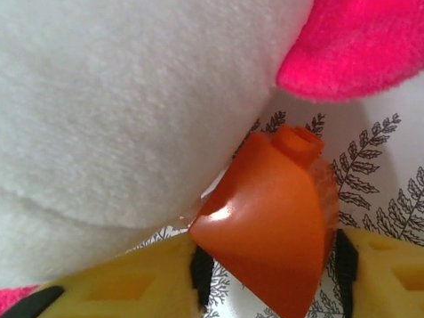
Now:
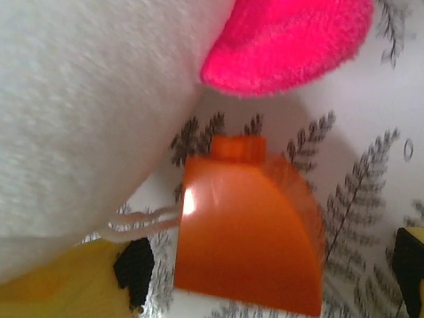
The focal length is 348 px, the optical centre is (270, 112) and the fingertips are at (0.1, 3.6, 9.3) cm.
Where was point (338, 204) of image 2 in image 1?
[400, 208]
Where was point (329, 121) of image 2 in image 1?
[393, 123]
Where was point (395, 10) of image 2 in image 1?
out of view
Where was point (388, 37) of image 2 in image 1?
out of view
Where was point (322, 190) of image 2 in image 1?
[384, 193]
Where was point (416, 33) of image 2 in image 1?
out of view
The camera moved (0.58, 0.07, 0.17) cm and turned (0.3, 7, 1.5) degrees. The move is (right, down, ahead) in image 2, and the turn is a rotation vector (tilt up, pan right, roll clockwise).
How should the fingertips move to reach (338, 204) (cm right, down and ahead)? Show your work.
Same point in image 1: (400, 208)
Lens distortion: small
With the camera's turn undone = (400, 208) rotated by (-0.3, -7, -1.5) degrees = (356, 204)
Parallax in x = 356 - 338 = 18 px
Pixels from centre = 356 - 270 = 86 px
Depth = (focal length * move right - pixels from centre * move ahead) / parallax = (348 * 0.58 - 86 * 0.17) / 18 = (201.84 - 14.62) / 18 = 187.22 / 18 = 10.4 cm
Right of the camera = (x - centre x) * depth / focal length = (338 - 270) * 10.4 / 348 = 2.0 cm
Down from the camera = (y - centre y) * depth / focal length = (204 - 112) * 10.4 / 348 = 2.7 cm
Offset = (right, down, depth) - fingertips = (2.0, 2.7, 10.4) - (0.1, 3.6, 9.3) = (1.9, -0.9, 1.1) cm
Would closing now pinch that exact spot? maybe
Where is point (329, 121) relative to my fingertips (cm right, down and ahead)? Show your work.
Same point in image 1: (393, 123)
Lens distortion: small
With the camera's turn undone = (393, 123) rotated by (-0.3, -7, -1.5) degrees = (347, 122)
Parallax in x = 347 - 329 = 18 px
Pixels from centre = 347 - 270 = 77 px
Depth = (focal length * move right - pixels from centre * move ahead) / parallax = (348 * 0.58 - 77 * 0.17) / 18 = (201.84 - 13.09) / 18 = 188.75 / 18 = 10.5 cm
Right of the camera = (x - centre x) * depth / focal length = (329 - 270) * 10.5 / 348 = 1.8 cm
Down from the camera = (y - centre y) * depth / focal length = (121 - 112) * 10.5 / 348 = 0.3 cm
Offset = (right, down, depth) - fingertips = (1.8, 0.3, 10.5) - (0.1, 3.6, 9.3) = (1.7, -3.3, 1.2) cm
Would closing now pinch that exact spot? no
